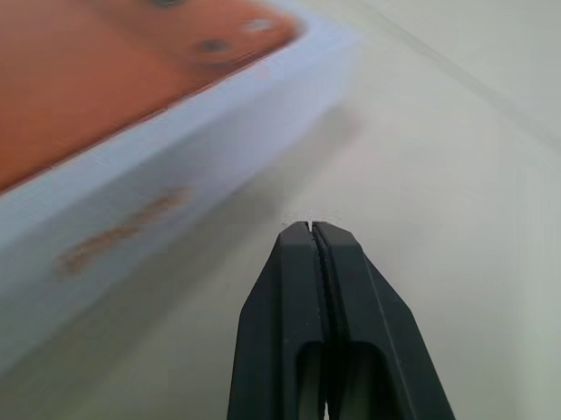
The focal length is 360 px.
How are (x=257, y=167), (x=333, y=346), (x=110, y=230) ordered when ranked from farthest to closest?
(x=257, y=167), (x=110, y=230), (x=333, y=346)

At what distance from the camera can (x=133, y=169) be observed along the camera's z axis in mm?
81

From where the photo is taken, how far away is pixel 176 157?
3.52 inches

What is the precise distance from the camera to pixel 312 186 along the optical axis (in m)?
0.14

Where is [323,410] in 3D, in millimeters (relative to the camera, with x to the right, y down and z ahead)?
(8, 37, 65)

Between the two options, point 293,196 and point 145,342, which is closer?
point 145,342

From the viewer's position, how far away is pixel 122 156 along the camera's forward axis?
80mm

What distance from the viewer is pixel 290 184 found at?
0.14 metres

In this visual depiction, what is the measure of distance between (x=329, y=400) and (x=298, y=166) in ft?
0.31

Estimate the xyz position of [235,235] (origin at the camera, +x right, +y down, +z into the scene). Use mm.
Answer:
(-15, 9, 119)

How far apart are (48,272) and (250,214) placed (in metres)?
0.06

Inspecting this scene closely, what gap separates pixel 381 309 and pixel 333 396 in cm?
1.8

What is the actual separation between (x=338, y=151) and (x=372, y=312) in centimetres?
10.0

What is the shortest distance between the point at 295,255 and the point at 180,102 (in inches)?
1.97

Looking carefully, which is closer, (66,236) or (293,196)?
(66,236)

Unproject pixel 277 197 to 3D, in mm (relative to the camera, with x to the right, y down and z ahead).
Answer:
(-1, -5, 133)

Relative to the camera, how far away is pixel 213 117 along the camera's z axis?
92 millimetres

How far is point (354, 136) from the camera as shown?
15.9cm

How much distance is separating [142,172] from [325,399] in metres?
0.06

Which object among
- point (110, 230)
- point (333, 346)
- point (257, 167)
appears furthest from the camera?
point (257, 167)

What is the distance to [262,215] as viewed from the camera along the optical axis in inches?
5.01

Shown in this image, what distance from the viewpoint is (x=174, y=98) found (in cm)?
10.0

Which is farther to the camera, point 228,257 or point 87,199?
point 228,257
